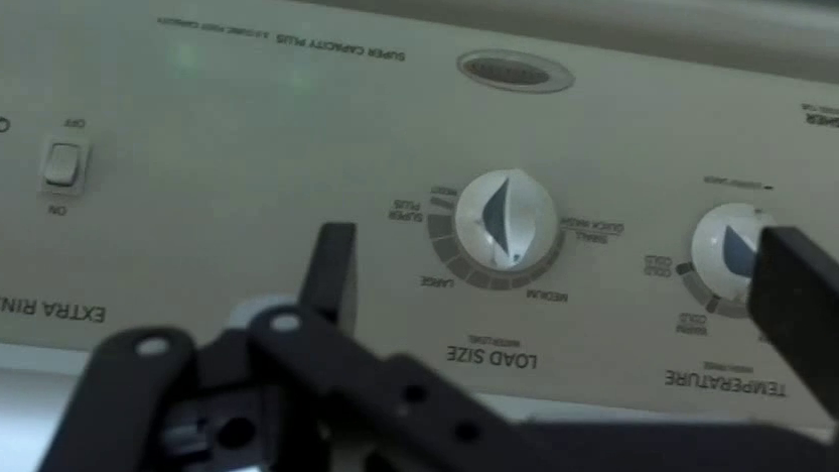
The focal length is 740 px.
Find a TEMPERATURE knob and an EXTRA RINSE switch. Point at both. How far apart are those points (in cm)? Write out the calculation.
TEMPERATURE knob: at (720, 249), depth ≈ 28.8 cm
EXTRA RINSE switch: at (63, 164), depth ≈ 27.1 cm
Offset across the image ≈ 25.0 cm
Depth offset = 28.8 − 27.1 = 1.7 cm
Straight-line distance = √(offset across the image² + depth offset²) = √(25.0² + 1.7²) = 25.1 cm
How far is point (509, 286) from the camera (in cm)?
28.4
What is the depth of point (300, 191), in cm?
28.2
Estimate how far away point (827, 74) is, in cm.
34.8
